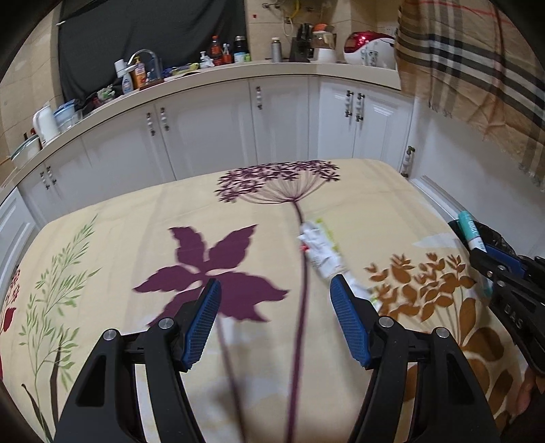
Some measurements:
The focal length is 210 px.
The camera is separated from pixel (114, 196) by 33.9in.
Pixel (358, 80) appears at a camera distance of 23.4in.
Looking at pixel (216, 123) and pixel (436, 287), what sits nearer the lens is pixel (436, 287).
